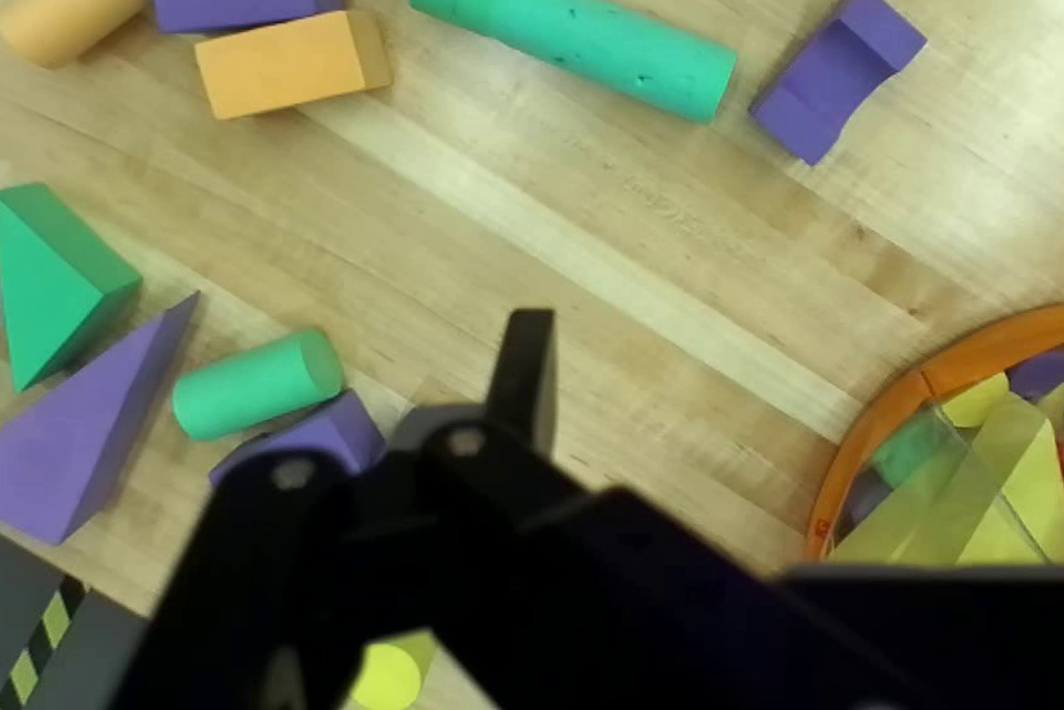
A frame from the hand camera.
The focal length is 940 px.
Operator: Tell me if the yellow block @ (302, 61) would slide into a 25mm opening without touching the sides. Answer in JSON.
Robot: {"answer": false}
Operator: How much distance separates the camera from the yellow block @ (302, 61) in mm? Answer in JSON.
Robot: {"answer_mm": 448}
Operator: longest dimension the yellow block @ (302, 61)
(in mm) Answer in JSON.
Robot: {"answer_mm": 86}
